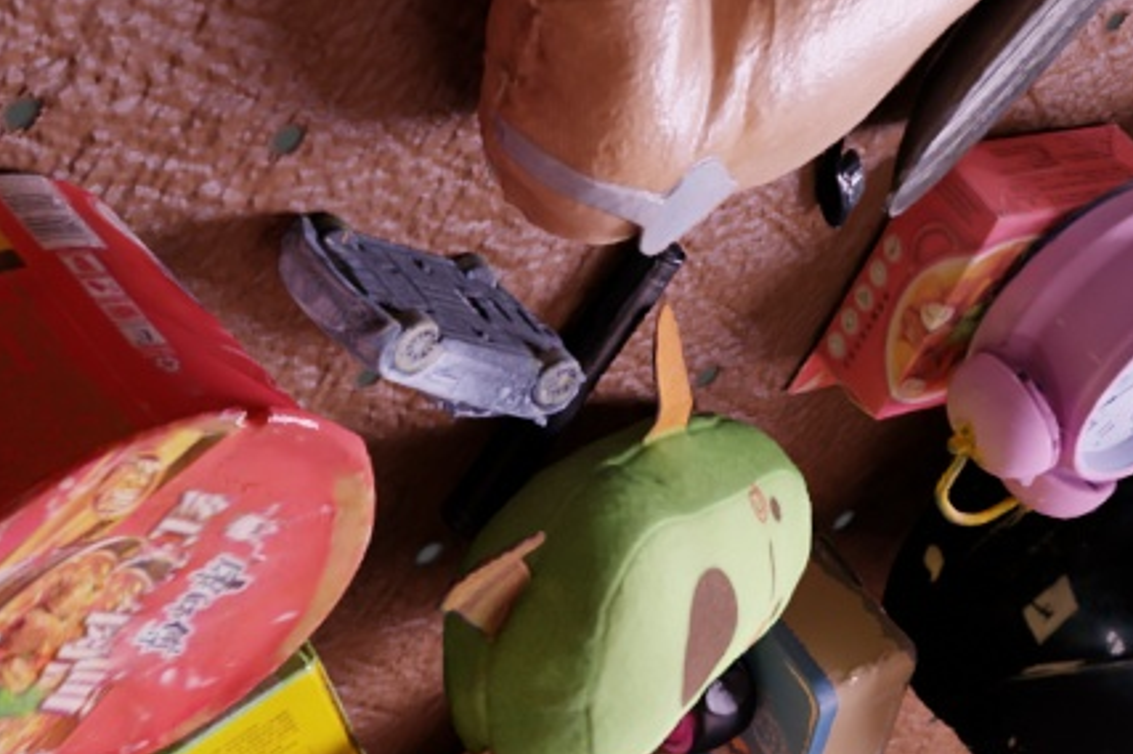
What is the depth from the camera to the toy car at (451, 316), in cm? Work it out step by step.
Edge pixels: (279, 253), (583, 386)
Actual size across the view ≈ 10.0 cm
Apparent size = √((583 − 279)² + (386 − 253)²) = 332 px
Focal length ≈ 2430 px
Depth = focal length × actual size / apparent size = 2430 × 10.0 / 332 = 73.2 cm
